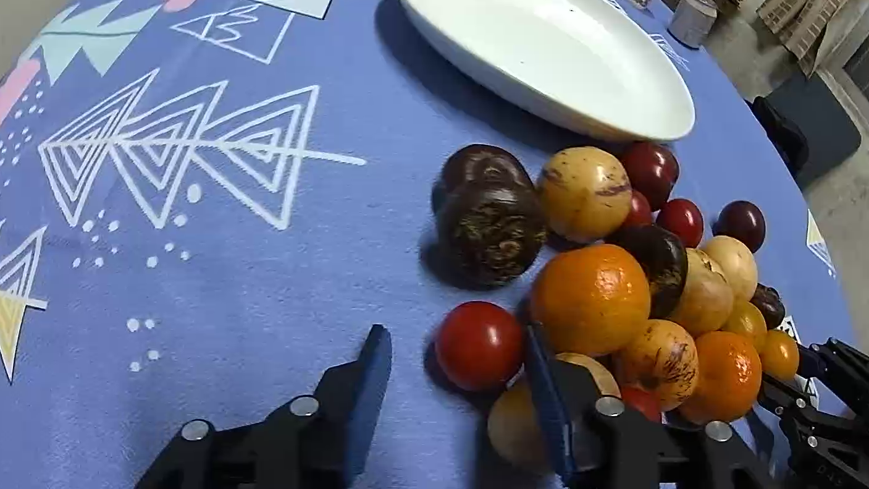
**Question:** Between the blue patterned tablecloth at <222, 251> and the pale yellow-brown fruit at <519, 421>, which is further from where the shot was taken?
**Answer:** Probably the blue patterned tablecloth.

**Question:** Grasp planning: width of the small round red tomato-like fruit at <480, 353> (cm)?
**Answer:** Just about 3.0 centimetres.

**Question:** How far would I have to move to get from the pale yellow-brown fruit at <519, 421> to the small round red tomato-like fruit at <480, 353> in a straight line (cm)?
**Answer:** About 2.5 centimetres apart.

